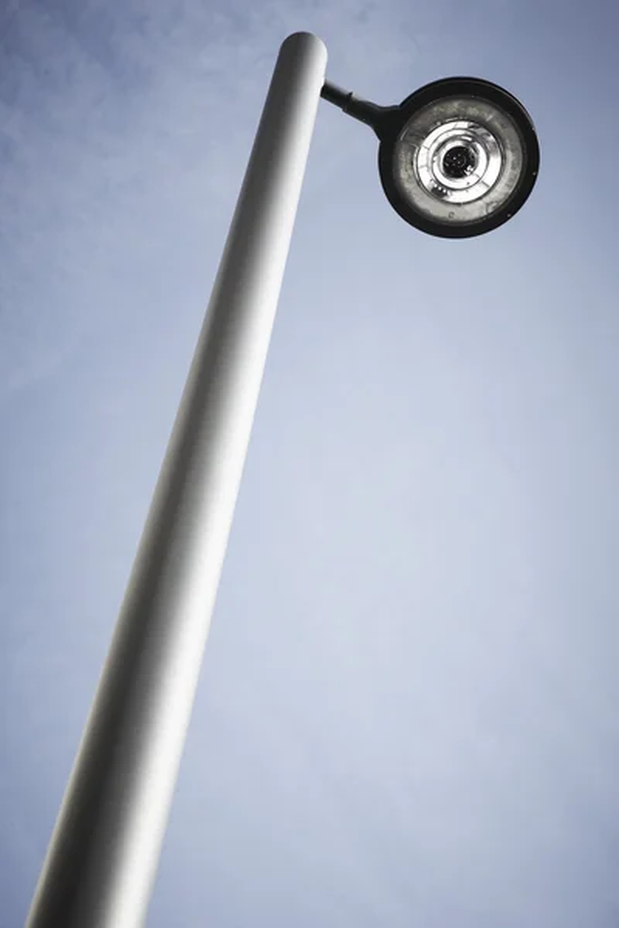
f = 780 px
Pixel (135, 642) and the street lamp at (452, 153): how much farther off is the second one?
About 3.7 ft.
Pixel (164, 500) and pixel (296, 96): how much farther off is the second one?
About 1.6 ft.
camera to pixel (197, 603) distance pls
Somewhere near 4.5 ft.
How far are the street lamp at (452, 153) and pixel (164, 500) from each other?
About 5.3 ft, straight-line.
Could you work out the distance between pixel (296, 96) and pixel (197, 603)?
Close to 4.2 ft.
